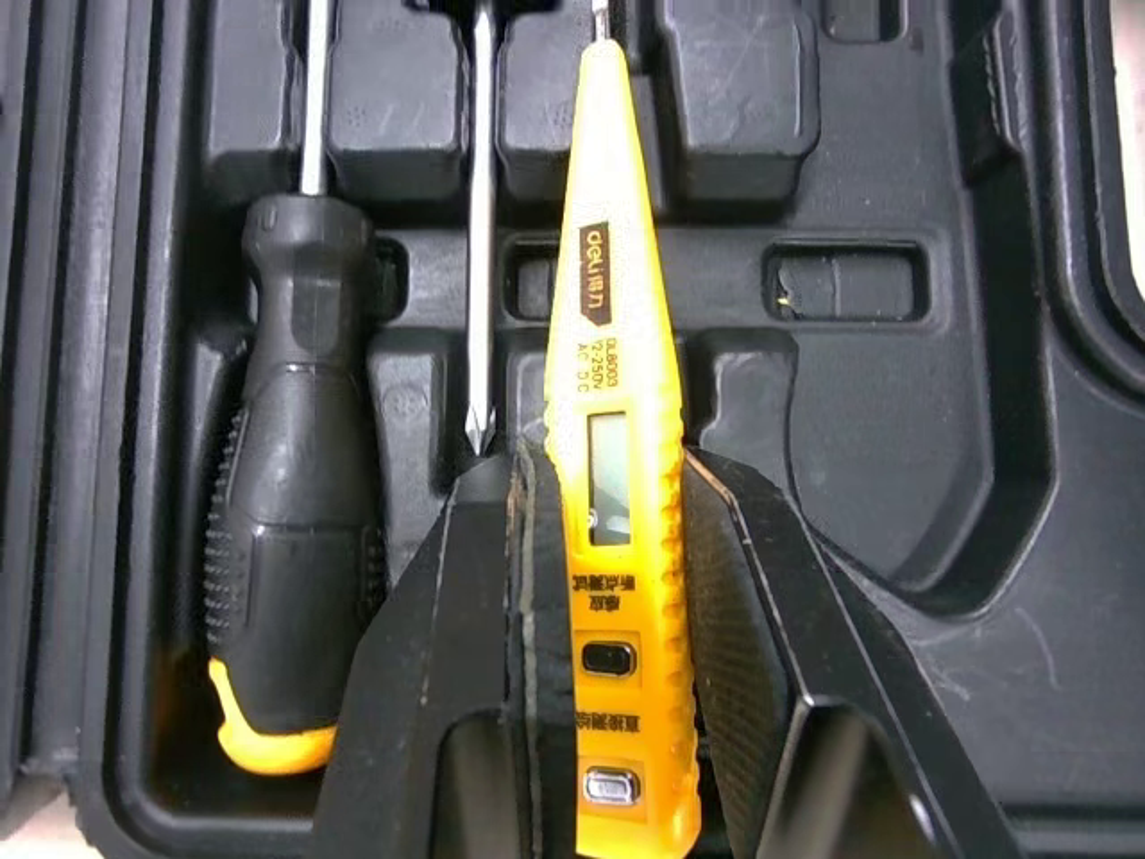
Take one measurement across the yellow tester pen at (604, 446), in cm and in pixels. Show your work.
Real size ≈ 1.9 cm
Edge pixels: (544, 449), (682, 443)
Apparent size = √((682 - 544)² + (449 - 443)²) = 138 px
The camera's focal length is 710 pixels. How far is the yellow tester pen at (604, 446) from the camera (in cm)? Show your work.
Depth = focal length · real size / apparent size = 710 · 1.9 / 138 = 9.8 cm
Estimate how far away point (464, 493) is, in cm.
8.2
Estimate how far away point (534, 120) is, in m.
0.11
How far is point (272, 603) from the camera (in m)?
0.10
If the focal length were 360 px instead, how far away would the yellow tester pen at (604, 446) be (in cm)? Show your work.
Depth = focal length · real size / apparent size = 360 · 1.9 / 138 = 5.0 cm
